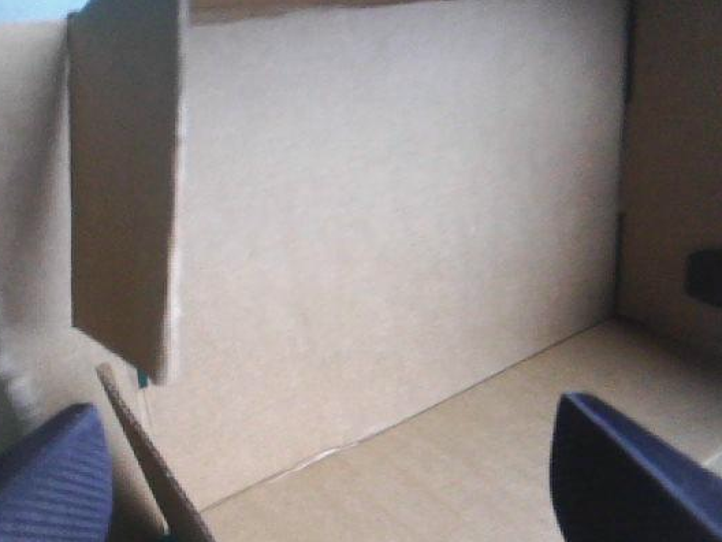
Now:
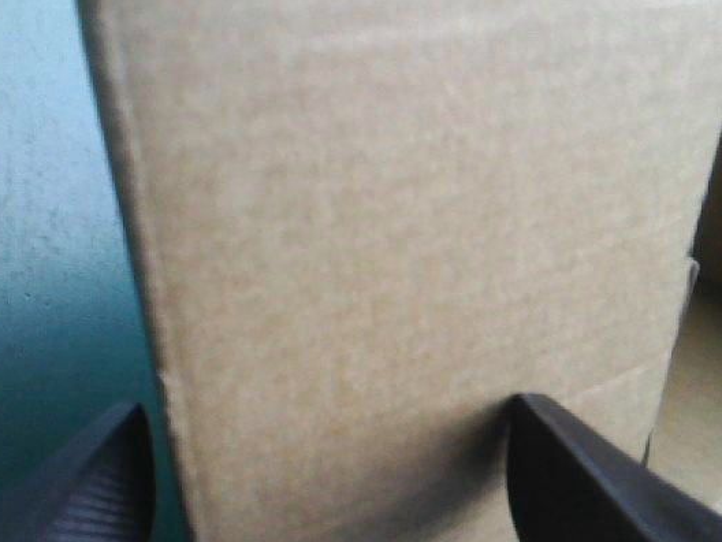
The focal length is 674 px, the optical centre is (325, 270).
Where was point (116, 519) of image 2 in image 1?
on the gripper
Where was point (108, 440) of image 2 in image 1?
on the gripper
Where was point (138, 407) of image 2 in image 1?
on the gripper
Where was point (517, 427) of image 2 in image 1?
on the gripper
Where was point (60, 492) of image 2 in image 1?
on the gripper
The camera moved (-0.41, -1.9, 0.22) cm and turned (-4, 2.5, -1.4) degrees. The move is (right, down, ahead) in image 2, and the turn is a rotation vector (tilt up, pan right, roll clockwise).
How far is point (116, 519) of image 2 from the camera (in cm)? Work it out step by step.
Match in image 1: it moves with the camera, so can't triangulate
Depth by eye ≈ 10.1 cm
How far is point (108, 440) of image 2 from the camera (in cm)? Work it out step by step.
Match in image 1: it moves with the camera, so can't triangulate
Depth by eye ≈ 9.9 cm
